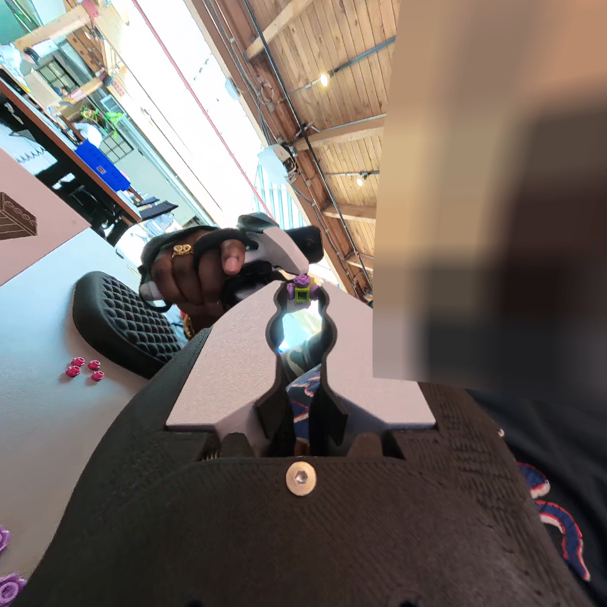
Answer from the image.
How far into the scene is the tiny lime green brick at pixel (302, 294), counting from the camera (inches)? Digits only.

6

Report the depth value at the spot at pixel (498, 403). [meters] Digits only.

0.22

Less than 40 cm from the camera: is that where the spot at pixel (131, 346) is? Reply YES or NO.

YES.

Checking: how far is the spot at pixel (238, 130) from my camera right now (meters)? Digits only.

4.53

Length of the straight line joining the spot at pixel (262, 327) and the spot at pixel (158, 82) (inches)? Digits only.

262

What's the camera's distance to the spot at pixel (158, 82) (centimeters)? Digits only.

466

